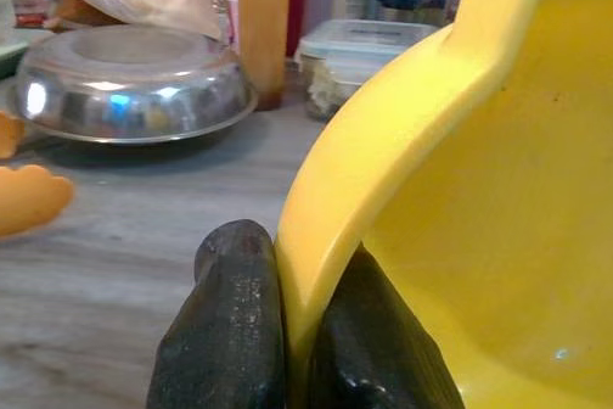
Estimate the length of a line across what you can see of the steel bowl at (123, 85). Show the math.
Actual size ≈ 14.6 cm
Endpoints: (16, 85), (249, 85)
Size in the image = 249 - 16 = 233 px
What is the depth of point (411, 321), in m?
0.063
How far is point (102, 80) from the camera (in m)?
0.281
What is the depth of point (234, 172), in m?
0.283
